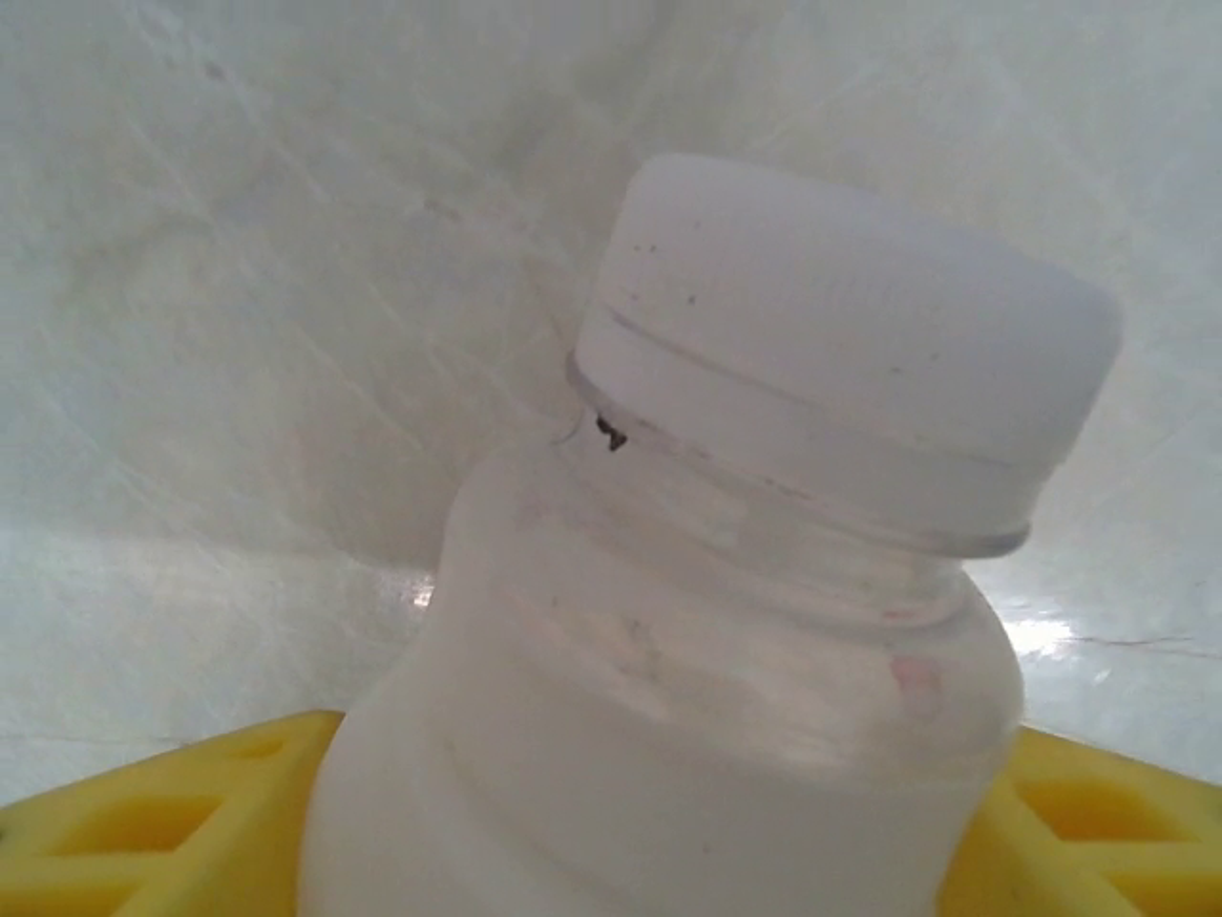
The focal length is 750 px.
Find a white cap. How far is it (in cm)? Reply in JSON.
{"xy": [841, 363], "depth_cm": 9.2}
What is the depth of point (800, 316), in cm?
9.1
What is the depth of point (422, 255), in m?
0.101
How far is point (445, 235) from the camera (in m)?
0.100
